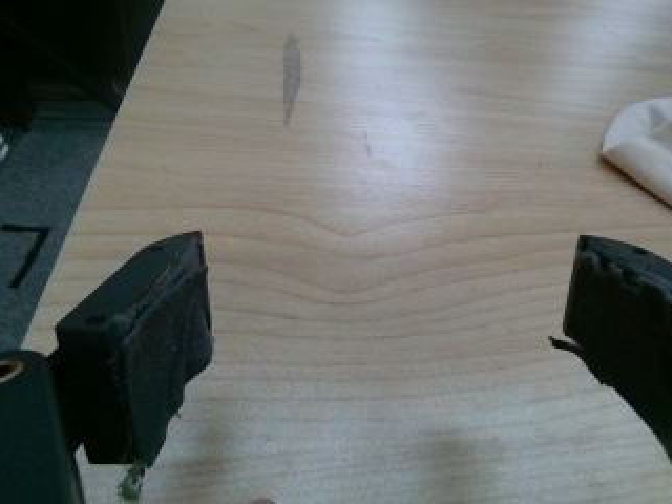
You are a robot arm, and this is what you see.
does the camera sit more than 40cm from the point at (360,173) no
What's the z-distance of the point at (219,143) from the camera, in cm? It's roughly 18.0cm from the lens.
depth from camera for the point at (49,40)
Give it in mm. About 1077mm.
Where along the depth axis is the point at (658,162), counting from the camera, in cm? 19.0cm or so.
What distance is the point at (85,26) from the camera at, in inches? Close to 42.1in.
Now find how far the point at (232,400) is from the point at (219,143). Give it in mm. Somewhere around 105mm.
